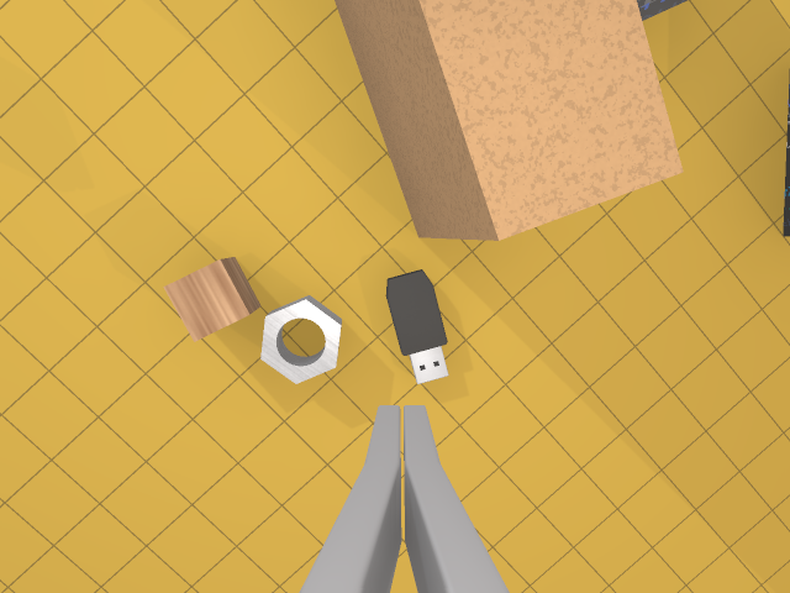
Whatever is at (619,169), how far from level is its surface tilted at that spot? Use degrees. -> 0
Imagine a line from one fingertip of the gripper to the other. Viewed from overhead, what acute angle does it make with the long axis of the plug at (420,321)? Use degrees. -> 76
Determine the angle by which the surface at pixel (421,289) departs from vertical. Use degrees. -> 86
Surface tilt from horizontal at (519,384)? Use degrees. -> 0
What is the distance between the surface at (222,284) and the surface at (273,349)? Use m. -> 0.028
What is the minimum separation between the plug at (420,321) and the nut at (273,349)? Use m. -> 0.018
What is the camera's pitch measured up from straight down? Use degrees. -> 8
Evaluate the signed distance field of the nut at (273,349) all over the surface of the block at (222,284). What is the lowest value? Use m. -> 0.004
